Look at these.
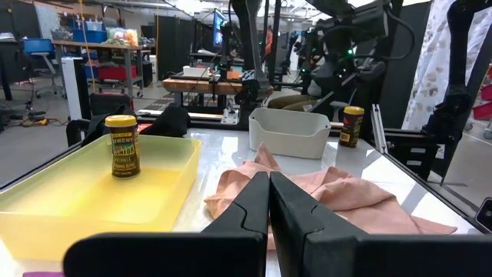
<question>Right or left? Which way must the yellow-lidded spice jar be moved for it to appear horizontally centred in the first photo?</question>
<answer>right</answer>
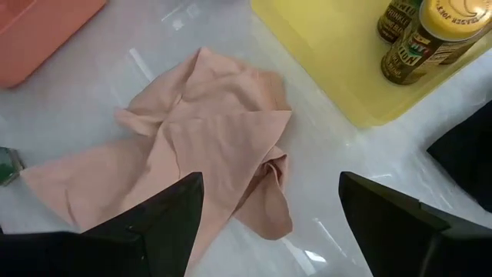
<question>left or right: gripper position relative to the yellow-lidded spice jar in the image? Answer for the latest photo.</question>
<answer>left</answer>
